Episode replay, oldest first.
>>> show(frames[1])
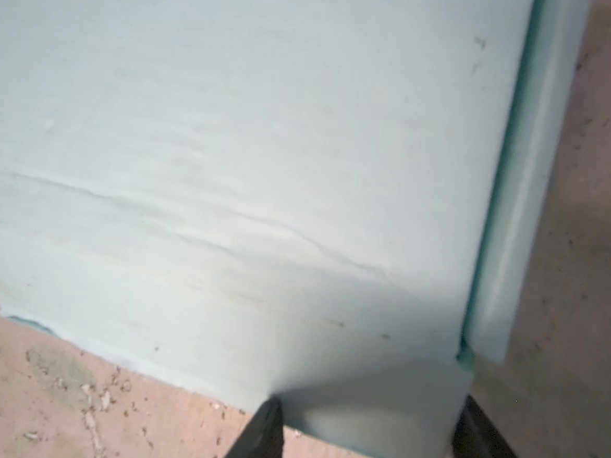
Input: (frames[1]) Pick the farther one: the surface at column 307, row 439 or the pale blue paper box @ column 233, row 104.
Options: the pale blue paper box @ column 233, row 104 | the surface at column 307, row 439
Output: the surface at column 307, row 439
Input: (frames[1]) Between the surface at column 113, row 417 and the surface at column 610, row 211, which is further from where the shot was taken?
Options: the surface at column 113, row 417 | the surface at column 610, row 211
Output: the surface at column 113, row 417
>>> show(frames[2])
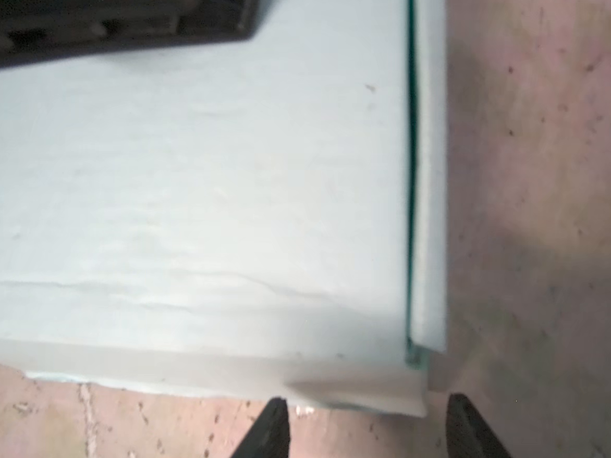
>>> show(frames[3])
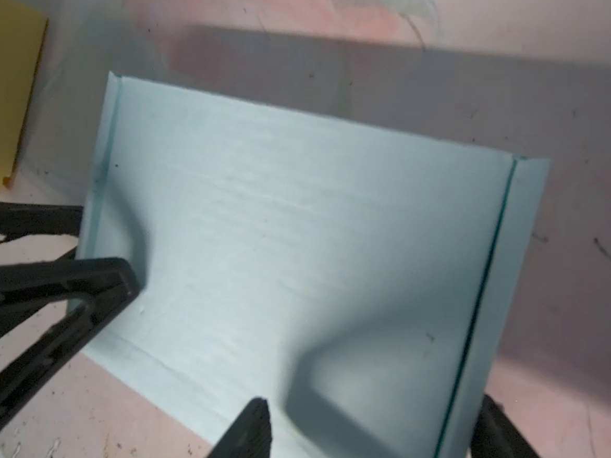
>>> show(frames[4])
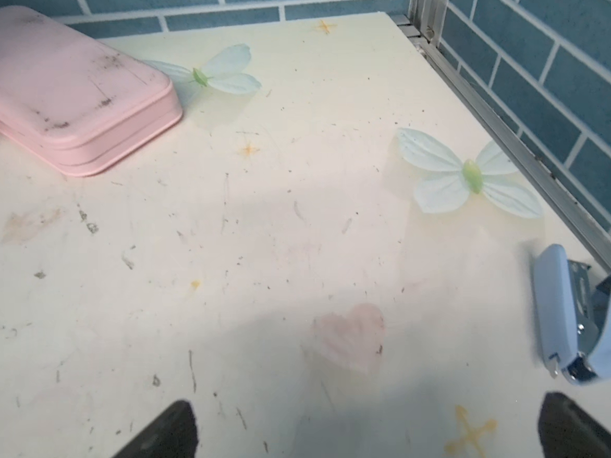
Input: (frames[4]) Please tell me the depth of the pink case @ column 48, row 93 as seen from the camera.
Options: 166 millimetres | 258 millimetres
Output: 258 millimetres
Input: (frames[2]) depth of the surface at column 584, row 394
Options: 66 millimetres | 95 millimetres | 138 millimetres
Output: 95 millimetres
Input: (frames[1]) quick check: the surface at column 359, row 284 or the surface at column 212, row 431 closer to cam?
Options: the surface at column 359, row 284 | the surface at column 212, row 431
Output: the surface at column 359, row 284
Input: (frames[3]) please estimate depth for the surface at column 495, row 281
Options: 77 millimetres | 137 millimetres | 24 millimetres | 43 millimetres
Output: 77 millimetres
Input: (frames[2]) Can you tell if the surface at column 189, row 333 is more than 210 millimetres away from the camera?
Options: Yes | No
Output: No
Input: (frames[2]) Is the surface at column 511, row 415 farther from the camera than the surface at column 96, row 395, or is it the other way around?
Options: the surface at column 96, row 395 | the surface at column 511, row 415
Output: the surface at column 96, row 395
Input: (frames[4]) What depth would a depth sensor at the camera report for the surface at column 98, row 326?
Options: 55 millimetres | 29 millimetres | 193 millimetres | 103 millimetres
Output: 193 millimetres
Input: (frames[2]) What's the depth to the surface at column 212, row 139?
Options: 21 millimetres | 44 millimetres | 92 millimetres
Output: 92 millimetres
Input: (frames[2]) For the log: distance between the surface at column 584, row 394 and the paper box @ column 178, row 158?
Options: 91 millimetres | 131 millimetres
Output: 131 millimetres
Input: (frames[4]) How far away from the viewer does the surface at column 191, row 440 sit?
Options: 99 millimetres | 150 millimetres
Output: 99 millimetres
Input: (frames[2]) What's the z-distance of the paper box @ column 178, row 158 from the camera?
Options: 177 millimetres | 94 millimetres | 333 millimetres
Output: 94 millimetres
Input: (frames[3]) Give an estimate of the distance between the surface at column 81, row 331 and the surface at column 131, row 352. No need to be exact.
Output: 18 millimetres
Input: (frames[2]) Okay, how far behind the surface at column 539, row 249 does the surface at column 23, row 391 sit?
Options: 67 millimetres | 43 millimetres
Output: 67 millimetres
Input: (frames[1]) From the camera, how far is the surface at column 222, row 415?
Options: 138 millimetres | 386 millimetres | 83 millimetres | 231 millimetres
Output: 138 millimetres
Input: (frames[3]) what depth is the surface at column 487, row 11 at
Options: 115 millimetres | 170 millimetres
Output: 115 millimetres
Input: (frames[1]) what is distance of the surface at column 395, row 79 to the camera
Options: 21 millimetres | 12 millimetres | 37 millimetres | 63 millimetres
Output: 63 millimetres
